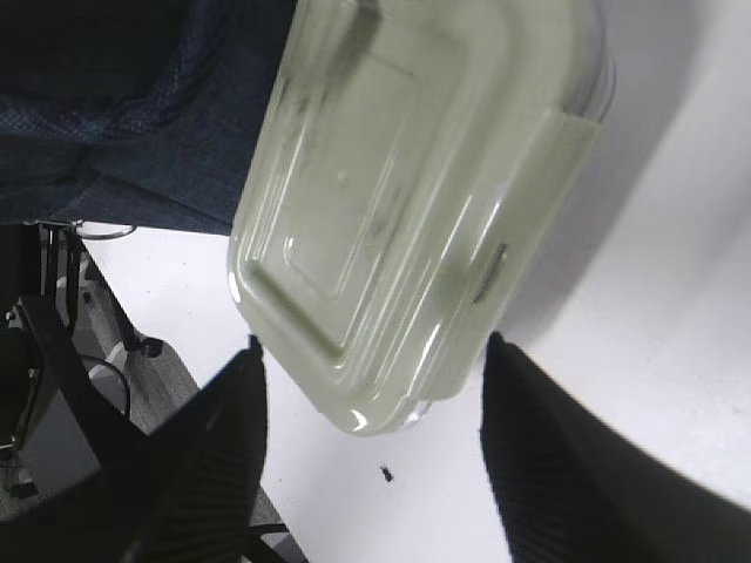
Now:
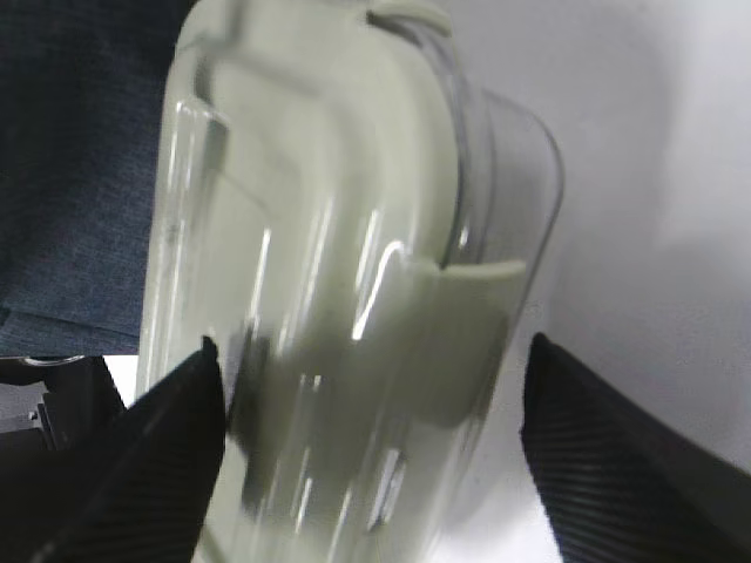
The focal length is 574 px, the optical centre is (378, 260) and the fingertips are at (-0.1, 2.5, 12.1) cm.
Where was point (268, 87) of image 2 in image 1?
out of view
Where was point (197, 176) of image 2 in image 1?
[335, 56]
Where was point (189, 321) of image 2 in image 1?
[310, 176]
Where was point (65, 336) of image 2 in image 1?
[138, 203]
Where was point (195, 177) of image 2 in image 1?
[333, 57]
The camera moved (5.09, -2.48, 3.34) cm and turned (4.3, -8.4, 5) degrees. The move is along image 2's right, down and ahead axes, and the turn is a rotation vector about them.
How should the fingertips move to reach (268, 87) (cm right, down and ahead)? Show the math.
Match in image 1: out of view, so can't triangulate
Depth: about 10.5 cm
Right of the camera = (x - centre x) * depth / focal length = (268 - 378) * 10.5 / 574 = -2.0 cm
Down from the camera = (y - centre y) * depth / focal length = (87 - 260) * 10.5 / 574 = -3.2 cm
Offset = (right, down, depth) - fingertips = (-2.0, -3.2, 10.5) - (-0.1, 2.5, 12.1) = (-1.9, -5.7, -1.6) cm
Between the fingers? no
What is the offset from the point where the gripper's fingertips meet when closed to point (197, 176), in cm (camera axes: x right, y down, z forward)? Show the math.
Match in image 1: (335, 56)
Lens distortion: small
With the camera's turn undone = (335, 56) rotated by (-4.3, 8.4, -5) degrees = (404, 105)
Parallax in x = 404 - 197 = 207 px
Pixels from centre = 404 - 378 = 26 px
Depth = (focal length * move right - pixels from centre * move ahead) / parallax = (574 * 5.09 - 26 * 3.34) / 207 = (2921.66 - 86.84) / 207 = 2834.82 / 207 = 13.7 cm
Right of the camera = (x - centre x) * depth / focal length = (197 - 378) * 13.7 / 574 = -4.3 cm
Down from the camera = (y - centre y) * depth / focal length = (176 - 260) * 13.7 / 574 = -2.0 cm
Offset = (right, down, depth) - fingertips = (-4.3, -2.0, 13.7) - (-0.1, 2.5, 12.1) = (-4.2, -4.5, 1.6) cm
Between the fingers? no
